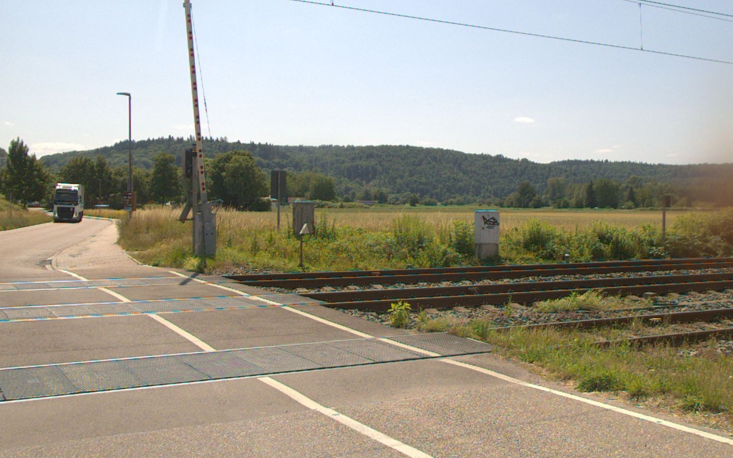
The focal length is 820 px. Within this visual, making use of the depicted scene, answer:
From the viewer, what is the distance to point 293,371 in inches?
327

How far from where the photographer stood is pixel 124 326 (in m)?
10.9

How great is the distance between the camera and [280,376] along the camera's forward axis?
7.96 meters

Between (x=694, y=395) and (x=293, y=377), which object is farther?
(x=293, y=377)

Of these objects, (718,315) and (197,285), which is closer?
(718,315)

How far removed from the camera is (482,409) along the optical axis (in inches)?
258

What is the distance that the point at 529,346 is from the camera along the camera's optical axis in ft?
30.1

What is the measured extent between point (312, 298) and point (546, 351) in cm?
636

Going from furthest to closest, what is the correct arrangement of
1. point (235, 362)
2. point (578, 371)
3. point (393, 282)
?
point (393, 282), point (235, 362), point (578, 371)

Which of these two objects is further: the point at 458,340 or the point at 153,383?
the point at 458,340

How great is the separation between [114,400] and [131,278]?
420 inches

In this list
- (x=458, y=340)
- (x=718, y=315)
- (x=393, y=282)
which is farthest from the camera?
(x=393, y=282)

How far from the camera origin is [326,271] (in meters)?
21.0

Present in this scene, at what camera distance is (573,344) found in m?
9.58

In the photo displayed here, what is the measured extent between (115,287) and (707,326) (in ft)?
34.3

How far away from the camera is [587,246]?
2663 cm

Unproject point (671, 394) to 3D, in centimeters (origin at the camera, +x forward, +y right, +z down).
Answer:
(679, 253, 130)

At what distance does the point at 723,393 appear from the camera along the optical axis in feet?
20.9

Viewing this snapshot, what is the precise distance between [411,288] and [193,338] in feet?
21.2

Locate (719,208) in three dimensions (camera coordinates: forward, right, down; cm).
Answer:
(3207, 1389, -77)

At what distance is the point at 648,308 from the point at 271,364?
8123mm

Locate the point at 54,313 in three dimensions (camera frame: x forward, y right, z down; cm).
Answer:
(1193, -450, 116)

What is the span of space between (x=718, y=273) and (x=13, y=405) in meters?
17.6
